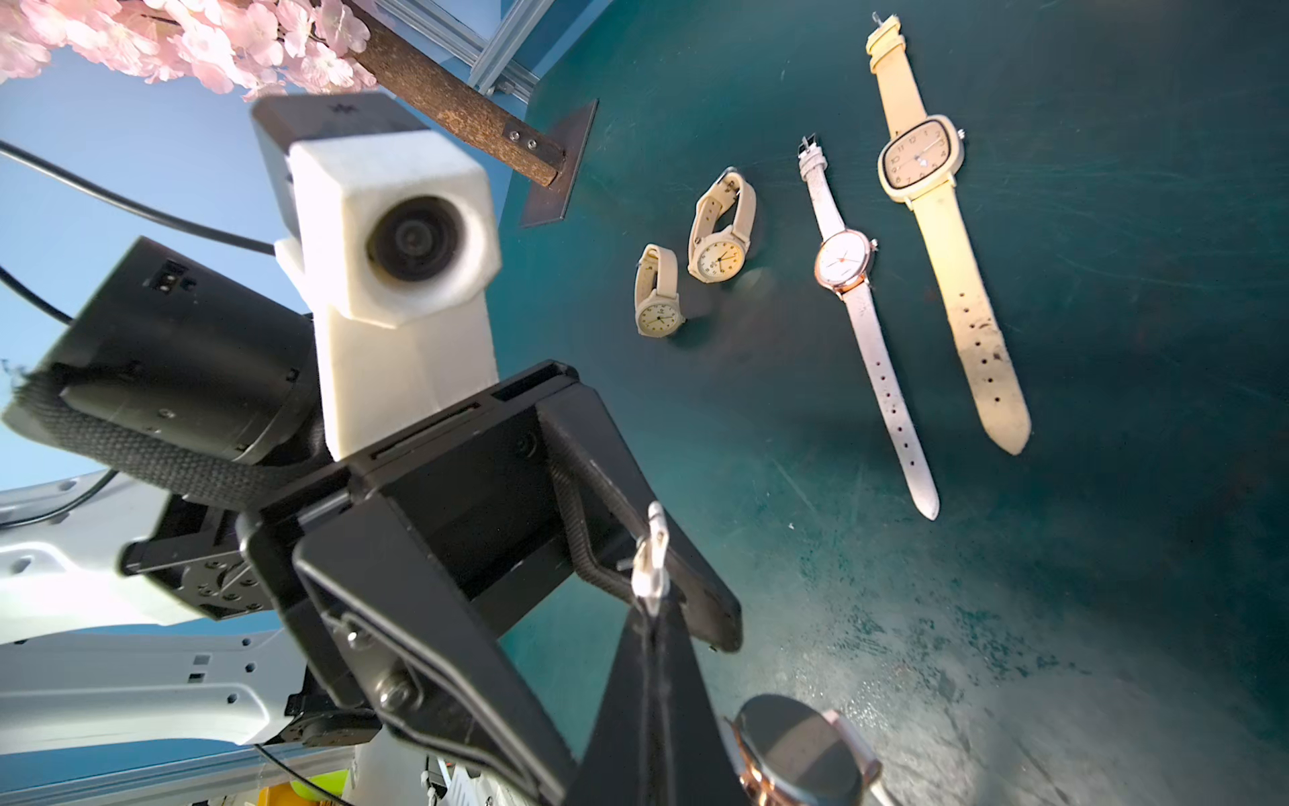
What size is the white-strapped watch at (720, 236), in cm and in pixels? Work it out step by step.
Actual size ≈ 7.4 cm
Edges: (711, 283), (734, 168)
Size in the image = √((734 - 711)² + (283 - 168)²) = 117 px
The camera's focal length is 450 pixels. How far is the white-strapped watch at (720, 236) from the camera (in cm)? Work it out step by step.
Depth = focal length × actual size / size in the image = 450 × 7.4 / 117 = 28.5 cm
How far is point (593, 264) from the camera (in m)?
0.461
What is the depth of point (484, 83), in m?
0.758
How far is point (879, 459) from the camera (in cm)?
20.2
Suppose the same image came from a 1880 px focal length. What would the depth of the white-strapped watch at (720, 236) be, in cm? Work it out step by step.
Depth = focal length × actual size / size in the image = 1880 × 7.4 / 117 = 118.9 cm
